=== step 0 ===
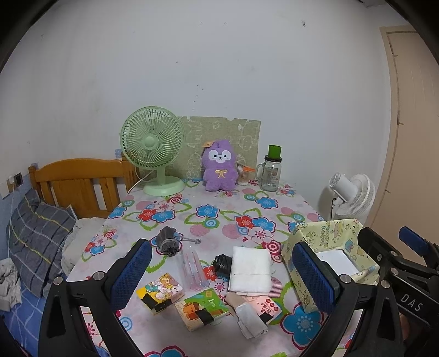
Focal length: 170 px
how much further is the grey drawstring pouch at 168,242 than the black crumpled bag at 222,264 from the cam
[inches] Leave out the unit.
1.8
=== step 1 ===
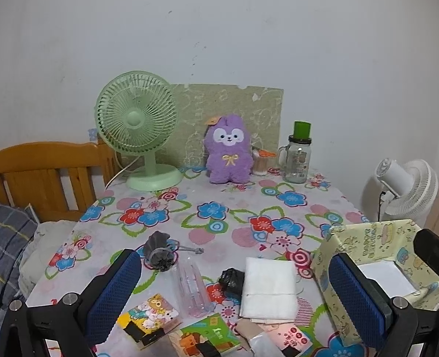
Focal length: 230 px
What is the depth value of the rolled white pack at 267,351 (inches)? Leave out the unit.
8.0
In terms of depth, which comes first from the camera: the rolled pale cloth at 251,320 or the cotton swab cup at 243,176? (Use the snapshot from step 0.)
rolled pale cloth
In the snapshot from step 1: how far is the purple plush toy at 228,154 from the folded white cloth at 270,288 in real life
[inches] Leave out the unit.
17.6
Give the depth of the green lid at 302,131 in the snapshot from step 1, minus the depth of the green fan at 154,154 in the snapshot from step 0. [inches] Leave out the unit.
4.8
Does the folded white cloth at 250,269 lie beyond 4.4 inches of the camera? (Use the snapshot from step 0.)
yes
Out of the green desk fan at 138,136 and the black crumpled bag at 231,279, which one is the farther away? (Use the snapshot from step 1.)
green desk fan
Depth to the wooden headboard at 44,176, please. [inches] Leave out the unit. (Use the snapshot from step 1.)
29.0
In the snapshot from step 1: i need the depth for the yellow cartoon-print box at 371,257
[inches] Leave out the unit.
12.4
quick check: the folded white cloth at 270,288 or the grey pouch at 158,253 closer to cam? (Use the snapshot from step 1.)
folded white cloth
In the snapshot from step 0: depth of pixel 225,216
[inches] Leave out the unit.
19.7
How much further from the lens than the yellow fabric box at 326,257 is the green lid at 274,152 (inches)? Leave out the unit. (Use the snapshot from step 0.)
12.1
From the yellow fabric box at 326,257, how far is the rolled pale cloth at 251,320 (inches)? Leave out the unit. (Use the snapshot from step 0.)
9.7
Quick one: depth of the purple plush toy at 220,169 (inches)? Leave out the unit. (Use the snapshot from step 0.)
25.7
